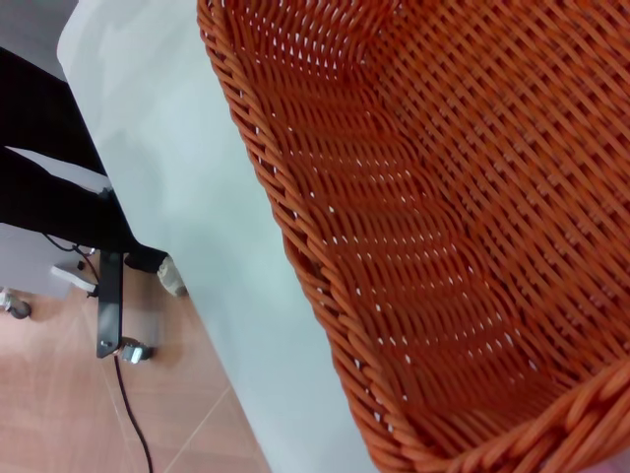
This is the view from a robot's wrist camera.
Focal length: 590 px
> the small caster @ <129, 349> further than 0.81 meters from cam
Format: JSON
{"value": true}
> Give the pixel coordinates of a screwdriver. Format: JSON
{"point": null}
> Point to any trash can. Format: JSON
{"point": null}
